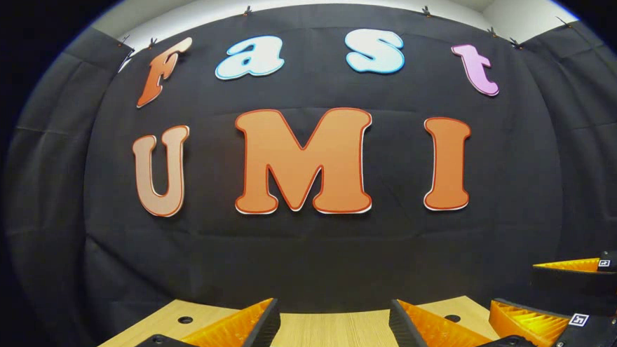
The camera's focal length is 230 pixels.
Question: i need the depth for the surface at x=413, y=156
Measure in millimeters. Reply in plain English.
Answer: From the lens, the surface at x=413, y=156 is about 595 millimeters away.

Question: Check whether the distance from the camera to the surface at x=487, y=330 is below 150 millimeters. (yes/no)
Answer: no

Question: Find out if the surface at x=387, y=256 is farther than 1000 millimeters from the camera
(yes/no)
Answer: no

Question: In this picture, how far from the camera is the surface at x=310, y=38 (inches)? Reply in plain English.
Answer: The estimated depth of the surface at x=310, y=38 from the camera is 25 inches.

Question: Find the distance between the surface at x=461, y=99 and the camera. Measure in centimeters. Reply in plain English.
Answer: From where the picture was taken, the surface at x=461, y=99 is about 58 centimeters away.

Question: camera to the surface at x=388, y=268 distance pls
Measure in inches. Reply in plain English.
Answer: In camera coordinates, the surface at x=388, y=268 has a depth of 24 inches.

